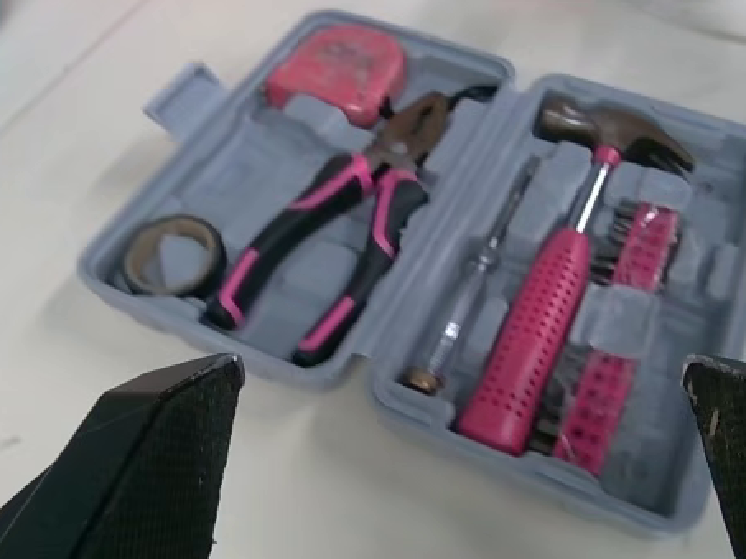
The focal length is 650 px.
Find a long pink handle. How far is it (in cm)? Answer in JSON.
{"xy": [496, 418], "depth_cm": 22.0}
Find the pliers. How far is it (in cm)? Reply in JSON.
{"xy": [382, 170], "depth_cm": 28.9}
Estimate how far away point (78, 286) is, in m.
0.274
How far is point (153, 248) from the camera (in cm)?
27.3
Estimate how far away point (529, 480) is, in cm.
20.8
